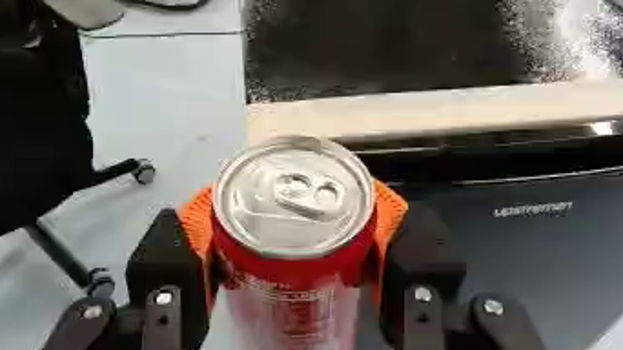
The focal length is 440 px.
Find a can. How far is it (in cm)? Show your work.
Pixel: (296, 195)
Edge pixels: (223, 267), (361, 267)
Size in pixels = 361 - 223 = 138 px
Actual size: about 4.5 cm
Distance = focal length * actual size / size in pixels = 440 * 4.5 / 138 = 14.3 cm
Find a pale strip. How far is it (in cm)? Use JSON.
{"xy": [509, 108], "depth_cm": 37.2}
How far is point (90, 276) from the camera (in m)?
1.035
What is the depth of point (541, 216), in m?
0.369
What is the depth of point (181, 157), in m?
1.462
